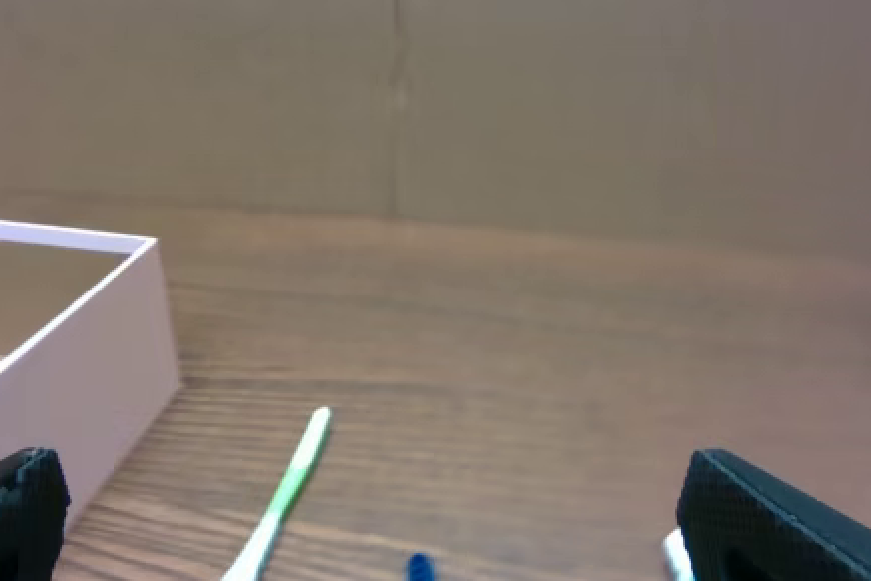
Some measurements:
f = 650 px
[INFO] the toothbrush at column 238, row 580 approach-axis distance ahead of gripper (millimetres): 120
[INFO] Aim at the toothbrush at column 238, row 580 image vertical direction: down
[INFO] L/R of the toothbrush at column 238, row 580 w.r.t. gripper: left
